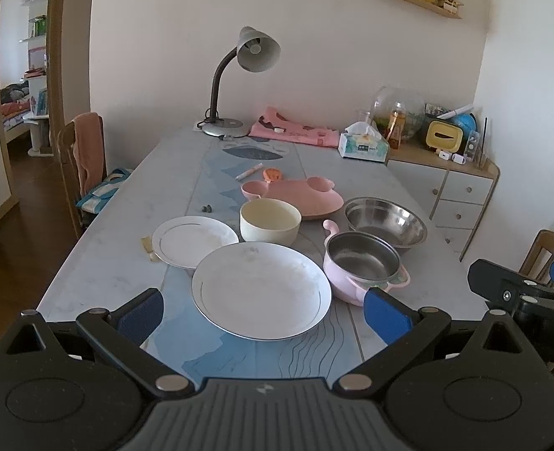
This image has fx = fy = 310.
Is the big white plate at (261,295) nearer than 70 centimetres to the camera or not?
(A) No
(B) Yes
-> B
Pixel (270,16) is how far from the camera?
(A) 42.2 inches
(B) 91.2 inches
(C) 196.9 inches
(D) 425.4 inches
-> A
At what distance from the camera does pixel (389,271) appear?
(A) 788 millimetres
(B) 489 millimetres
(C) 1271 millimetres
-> B
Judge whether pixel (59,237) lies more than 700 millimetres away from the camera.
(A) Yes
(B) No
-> A
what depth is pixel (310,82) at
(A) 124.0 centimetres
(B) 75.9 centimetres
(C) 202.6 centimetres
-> A
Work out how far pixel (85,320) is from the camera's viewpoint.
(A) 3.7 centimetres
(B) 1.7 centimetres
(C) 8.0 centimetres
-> C
